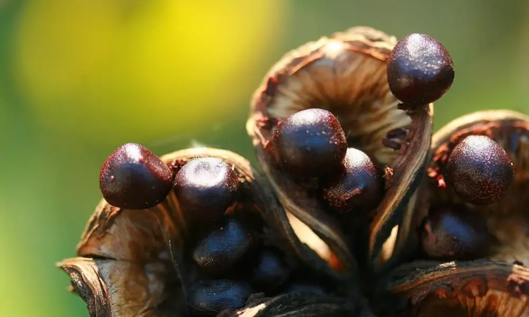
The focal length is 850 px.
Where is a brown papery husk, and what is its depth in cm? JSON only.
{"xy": [365, 128], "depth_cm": 7.7}
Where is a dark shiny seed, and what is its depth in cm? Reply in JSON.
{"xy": [309, 142], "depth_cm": 6.6}
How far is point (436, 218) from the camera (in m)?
0.072
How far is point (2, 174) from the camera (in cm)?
8.8
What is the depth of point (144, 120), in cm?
9.0
